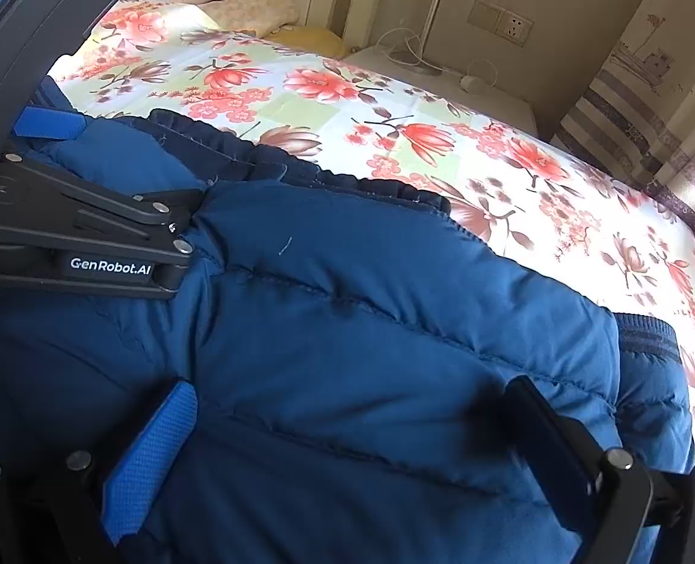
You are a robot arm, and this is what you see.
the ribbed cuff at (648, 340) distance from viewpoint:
13.2 cm
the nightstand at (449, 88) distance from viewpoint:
81.7 cm
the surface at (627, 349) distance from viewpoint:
13.1 cm
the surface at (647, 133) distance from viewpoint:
54.5 cm
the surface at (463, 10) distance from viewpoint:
81.0 cm
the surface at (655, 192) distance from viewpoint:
36.7 cm
